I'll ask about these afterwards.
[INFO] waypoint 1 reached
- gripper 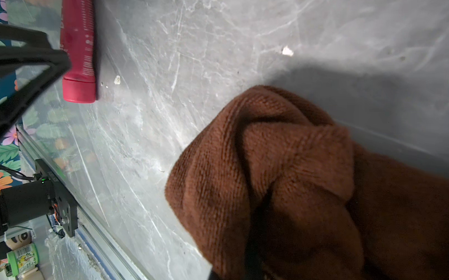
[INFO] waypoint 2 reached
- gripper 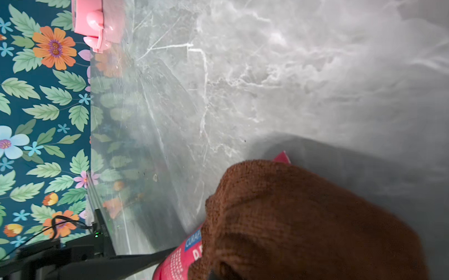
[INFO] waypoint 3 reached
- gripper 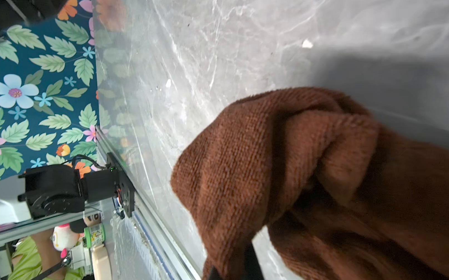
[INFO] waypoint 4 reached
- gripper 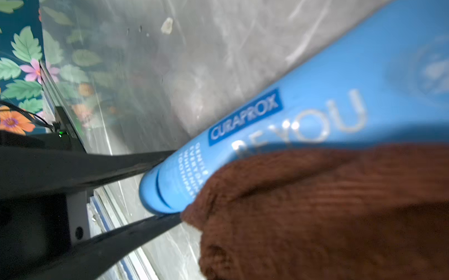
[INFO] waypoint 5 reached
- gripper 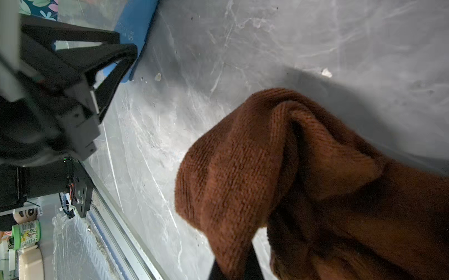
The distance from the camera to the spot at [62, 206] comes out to 46.4 centimeters.
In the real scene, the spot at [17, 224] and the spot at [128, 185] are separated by 68.4 centimeters, point to point.
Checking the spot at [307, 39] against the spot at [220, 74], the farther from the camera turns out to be the spot at [220, 74].
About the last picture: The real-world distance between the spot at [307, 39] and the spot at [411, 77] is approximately 5.6 centimeters.
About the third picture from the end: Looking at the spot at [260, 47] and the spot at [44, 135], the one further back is the spot at [44, 135].
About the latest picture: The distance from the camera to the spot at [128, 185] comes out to 26.5 centimeters.
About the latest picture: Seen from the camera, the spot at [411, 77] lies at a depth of 8.6 centimeters.
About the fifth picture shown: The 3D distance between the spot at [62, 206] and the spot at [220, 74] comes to 53.3 centimeters.
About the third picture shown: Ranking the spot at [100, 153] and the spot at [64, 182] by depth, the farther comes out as the spot at [100, 153].
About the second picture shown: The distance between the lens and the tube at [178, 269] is 13.1 centimeters.
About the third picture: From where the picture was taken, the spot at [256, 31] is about 12.8 centimeters away.
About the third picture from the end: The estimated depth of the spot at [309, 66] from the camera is 10.4 centimeters.
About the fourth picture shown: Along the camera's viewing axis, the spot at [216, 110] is 9.7 centimeters out.
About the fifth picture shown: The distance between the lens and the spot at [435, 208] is 7.9 centimeters.
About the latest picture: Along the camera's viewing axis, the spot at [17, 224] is 63.5 centimeters out.
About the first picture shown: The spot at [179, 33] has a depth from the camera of 13.4 centimeters.
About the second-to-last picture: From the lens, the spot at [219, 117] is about 9.6 centimeters away.
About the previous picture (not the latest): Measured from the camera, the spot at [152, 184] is 10.3 centimeters away.
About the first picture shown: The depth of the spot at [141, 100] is 17.5 centimeters.
